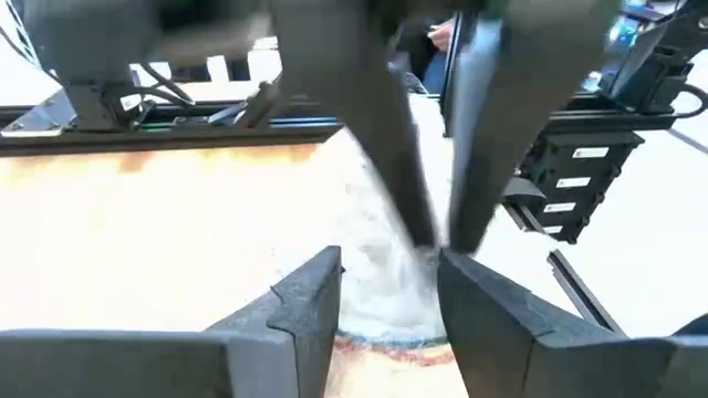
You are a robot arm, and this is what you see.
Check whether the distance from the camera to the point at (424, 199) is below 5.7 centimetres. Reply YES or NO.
NO.

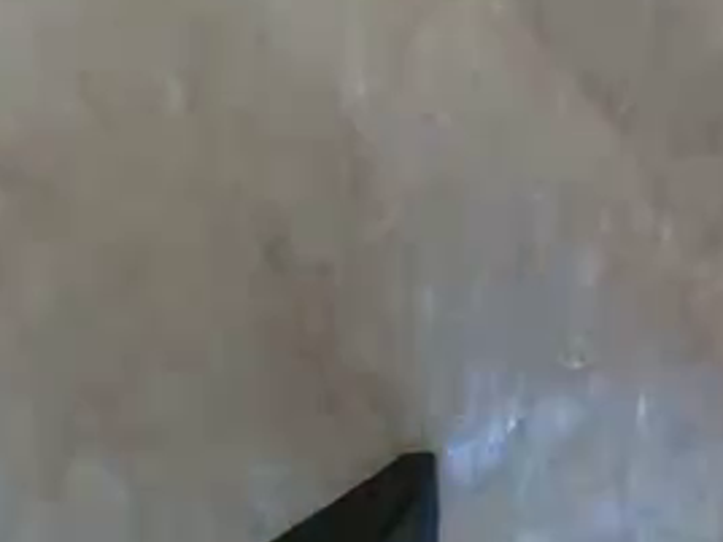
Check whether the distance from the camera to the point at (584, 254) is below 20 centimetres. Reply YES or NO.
YES.

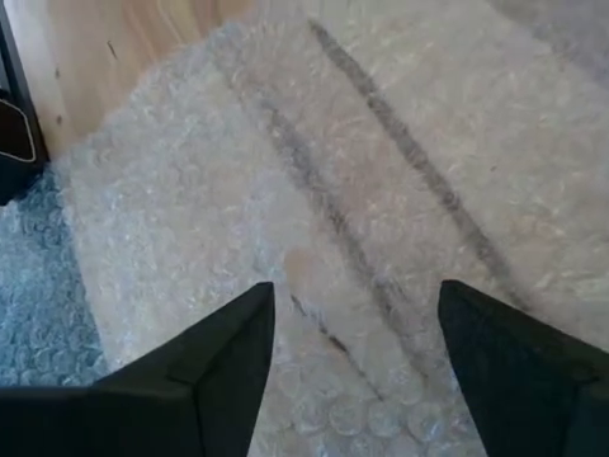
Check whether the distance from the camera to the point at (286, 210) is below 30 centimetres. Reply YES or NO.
YES.

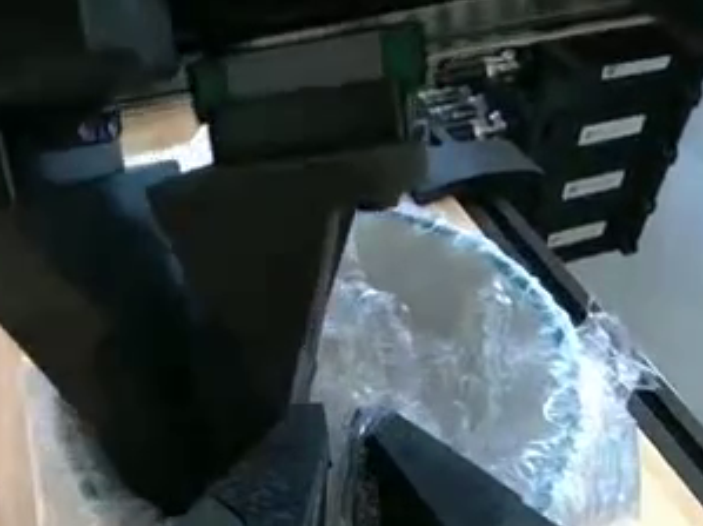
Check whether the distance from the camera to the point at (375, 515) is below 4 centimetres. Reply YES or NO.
NO.

